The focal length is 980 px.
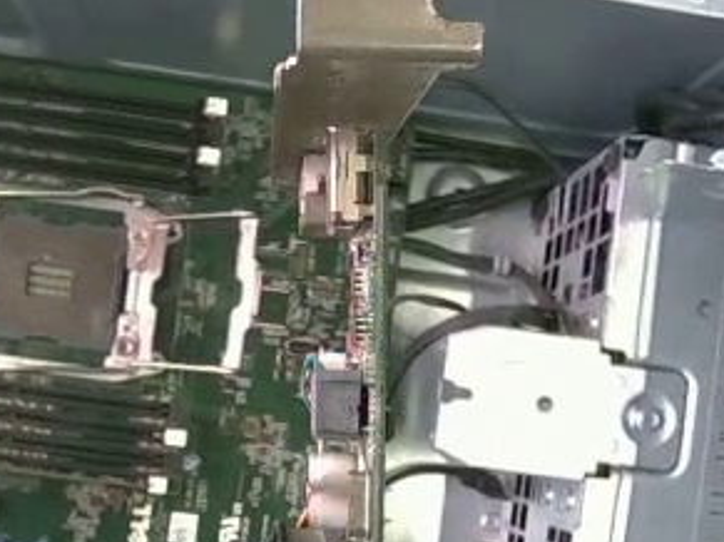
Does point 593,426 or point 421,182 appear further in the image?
point 421,182

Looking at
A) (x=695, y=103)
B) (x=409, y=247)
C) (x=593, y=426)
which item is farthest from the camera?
(x=409, y=247)

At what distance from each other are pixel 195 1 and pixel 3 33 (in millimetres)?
107

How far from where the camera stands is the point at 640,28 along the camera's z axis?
1.020 ft

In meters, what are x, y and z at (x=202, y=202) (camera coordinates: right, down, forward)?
(-0.067, -0.028, 0.413)

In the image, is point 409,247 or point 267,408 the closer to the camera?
point 267,408

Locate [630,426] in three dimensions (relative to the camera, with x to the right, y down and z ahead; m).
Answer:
(0.092, 0.054, 0.340)

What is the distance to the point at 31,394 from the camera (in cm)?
39.3

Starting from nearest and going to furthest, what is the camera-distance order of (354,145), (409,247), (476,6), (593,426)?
(354,145) < (476,6) < (593,426) < (409,247)

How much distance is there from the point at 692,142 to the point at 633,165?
0.024 meters

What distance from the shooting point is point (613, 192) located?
0.361 m

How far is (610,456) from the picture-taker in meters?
0.338

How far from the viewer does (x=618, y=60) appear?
346mm

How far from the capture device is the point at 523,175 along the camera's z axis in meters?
0.447

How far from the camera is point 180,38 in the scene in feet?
1.239

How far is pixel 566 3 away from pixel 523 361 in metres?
0.114

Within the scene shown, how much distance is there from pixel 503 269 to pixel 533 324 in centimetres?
8.0

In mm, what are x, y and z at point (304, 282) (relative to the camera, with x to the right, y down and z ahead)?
(-24, 5, 416)

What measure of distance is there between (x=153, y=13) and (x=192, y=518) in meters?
0.196

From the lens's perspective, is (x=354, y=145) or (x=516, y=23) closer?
(x=354, y=145)

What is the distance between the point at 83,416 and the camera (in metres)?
0.393

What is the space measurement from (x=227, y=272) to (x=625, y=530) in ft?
0.618

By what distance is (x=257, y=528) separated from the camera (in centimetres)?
39.7
